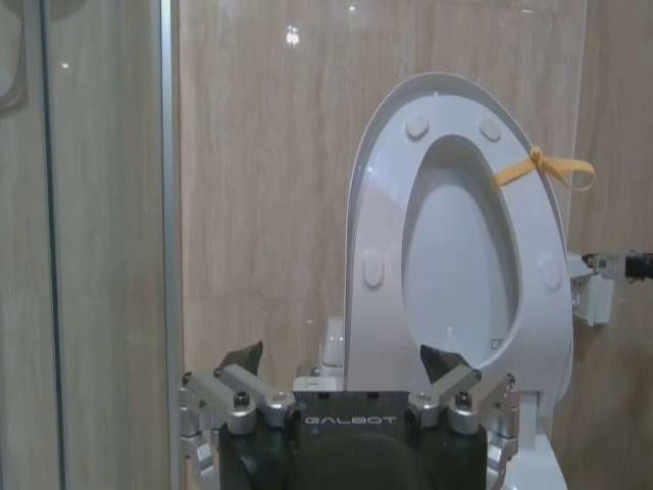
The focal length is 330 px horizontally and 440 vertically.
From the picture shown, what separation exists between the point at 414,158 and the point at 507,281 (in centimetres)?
23.6

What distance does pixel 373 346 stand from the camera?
0.519 m

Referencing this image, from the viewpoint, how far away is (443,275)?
59.1 cm

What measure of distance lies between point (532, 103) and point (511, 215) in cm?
46.2

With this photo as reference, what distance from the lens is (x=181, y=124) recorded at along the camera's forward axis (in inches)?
32.11

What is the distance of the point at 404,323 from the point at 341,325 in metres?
0.244

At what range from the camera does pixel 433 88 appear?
571 millimetres

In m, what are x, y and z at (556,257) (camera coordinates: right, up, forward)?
(0.354, -0.008, 0.519)

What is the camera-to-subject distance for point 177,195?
2.657 feet

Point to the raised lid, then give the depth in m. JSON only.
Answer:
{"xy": [460, 254], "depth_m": 0.593}

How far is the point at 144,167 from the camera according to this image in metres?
0.759

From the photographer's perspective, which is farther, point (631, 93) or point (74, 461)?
point (631, 93)

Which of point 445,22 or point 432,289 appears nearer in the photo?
point 432,289

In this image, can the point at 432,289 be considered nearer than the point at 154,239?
Yes

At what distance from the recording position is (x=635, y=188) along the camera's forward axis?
714mm

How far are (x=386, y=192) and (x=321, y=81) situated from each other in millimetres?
405

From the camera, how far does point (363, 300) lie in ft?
1.686

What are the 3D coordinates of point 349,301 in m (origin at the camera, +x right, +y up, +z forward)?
(0.028, -0.060, 0.528)
